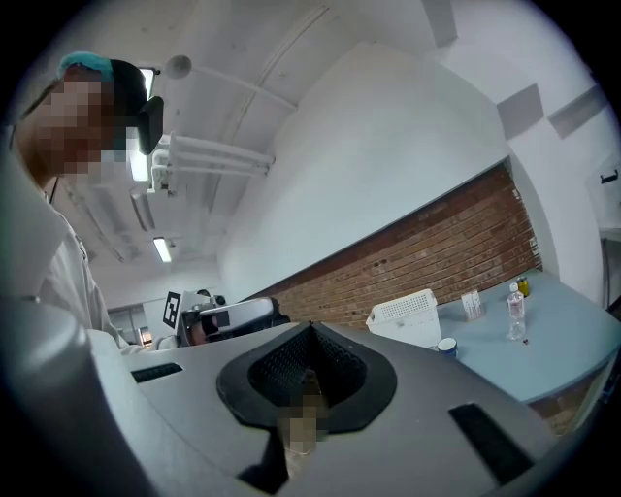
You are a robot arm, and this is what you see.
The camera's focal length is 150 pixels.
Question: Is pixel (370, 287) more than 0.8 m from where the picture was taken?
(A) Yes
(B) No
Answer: (A)

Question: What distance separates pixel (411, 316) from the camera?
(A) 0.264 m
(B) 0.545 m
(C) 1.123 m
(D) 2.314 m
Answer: (B)

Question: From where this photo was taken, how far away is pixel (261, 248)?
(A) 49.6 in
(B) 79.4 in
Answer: (B)

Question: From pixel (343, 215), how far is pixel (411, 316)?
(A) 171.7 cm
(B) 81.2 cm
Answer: (B)

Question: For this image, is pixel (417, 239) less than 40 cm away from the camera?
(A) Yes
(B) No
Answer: (B)

